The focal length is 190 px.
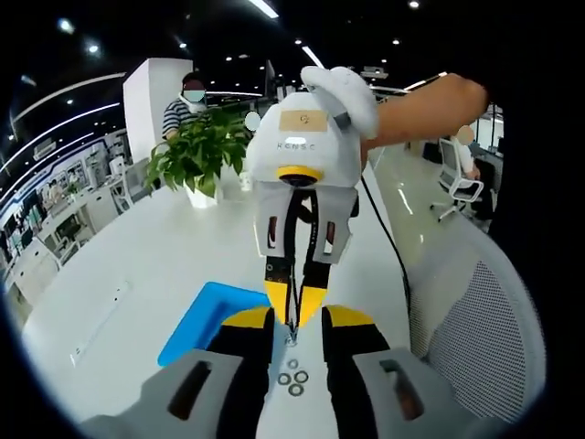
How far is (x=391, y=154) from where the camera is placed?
162.88 inches

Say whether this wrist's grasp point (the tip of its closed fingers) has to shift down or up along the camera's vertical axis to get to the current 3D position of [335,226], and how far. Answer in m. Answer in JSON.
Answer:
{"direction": "up", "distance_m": 0.054}

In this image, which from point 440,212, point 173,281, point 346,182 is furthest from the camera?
point 440,212

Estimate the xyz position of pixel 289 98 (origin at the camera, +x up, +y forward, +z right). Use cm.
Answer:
(7.1, 9.6, -0.4)

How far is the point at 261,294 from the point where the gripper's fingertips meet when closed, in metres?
0.16

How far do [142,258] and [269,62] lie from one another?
1.81 m

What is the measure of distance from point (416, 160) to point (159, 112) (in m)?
5.21

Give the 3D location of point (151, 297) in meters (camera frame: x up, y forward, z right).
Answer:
(-0.164, 0.300, -0.307)

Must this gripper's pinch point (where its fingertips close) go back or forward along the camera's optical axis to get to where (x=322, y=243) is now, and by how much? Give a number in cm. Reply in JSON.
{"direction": "forward", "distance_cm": 3.8}

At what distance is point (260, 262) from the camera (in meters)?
0.39

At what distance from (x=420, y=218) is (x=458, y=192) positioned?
0.55 meters

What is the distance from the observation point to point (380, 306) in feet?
0.90

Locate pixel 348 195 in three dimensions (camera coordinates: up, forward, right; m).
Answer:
(0.020, 0.147, 0.041)

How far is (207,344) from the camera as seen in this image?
22.8 centimetres

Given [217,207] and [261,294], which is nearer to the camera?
[261,294]

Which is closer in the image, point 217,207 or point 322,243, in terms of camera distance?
point 322,243

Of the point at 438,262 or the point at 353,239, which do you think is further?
the point at 353,239

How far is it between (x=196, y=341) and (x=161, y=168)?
505 millimetres

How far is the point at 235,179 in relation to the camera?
883 millimetres

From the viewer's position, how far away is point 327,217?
0.15 metres

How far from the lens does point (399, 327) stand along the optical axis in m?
0.23

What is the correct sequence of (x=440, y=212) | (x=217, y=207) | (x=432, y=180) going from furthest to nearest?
(x=432, y=180) → (x=440, y=212) → (x=217, y=207)

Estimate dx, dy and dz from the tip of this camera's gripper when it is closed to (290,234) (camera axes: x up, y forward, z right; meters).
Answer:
(0.046, 0.049, -0.008)

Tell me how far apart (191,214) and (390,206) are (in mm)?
2150

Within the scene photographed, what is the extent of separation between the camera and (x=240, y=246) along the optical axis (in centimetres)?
44.2

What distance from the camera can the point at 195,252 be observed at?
42.9cm
